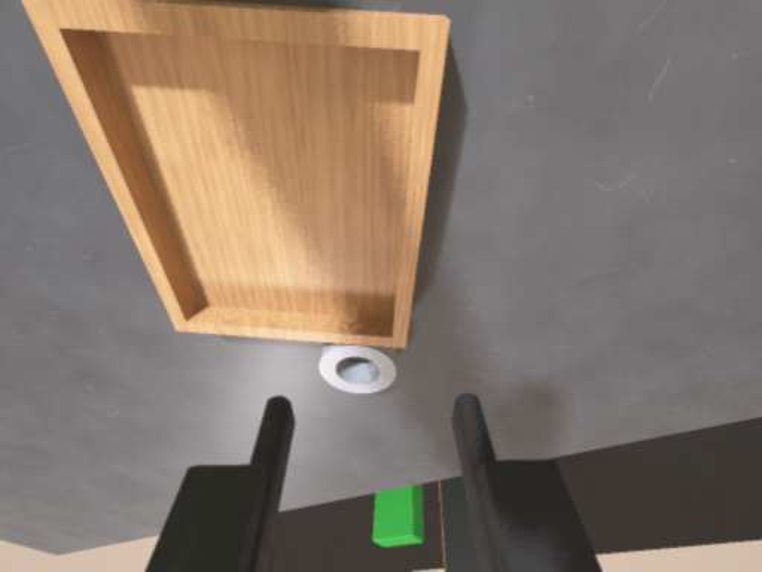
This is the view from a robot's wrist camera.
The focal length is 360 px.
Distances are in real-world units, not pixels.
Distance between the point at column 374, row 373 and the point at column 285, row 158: 6.5 inches
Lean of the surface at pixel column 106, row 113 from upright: 0°
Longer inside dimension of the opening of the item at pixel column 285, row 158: 5.9 inches
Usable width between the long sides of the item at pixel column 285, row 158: 5.1 inches
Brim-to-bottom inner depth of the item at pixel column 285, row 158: 0.6 inches
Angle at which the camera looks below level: 50°
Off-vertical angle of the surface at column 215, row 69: 90°
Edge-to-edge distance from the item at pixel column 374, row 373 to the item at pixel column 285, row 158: 0.3 inches
